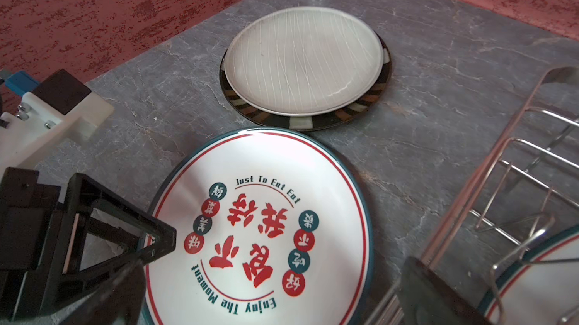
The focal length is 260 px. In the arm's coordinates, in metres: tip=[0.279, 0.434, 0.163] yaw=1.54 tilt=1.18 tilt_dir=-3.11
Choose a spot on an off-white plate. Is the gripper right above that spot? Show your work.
Off-white plate: at (542, 290)
Where the gripper would land: (291, 323)
Offset right in the picture: about 0.168 m
Offset up in the picture: about 0.011 m
Picture right, in the arm's axes = (cos(yaw), sin(yaw)) = (cos(1.54), sin(1.54)) = (0.031, 1.000)
Picture up, in the arm's axes = (-sin(yaw), cos(yaw)) = (-1.000, 0.031)
Move = offset right * picture right + offset up * picture up = 0.168 * (0.031, 1.000) + 0.011 * (-1.000, 0.031) = (-0.006, 0.168) m
New position = tip + move = (0.279, 0.434) + (-0.006, 0.168) = (0.273, 0.602) m
Distance to move = sqrt((-0.006)^2 + 0.168^2) = 0.168 m
Lined up (within 0.02 m)? 0.168 >= 0.02, so no
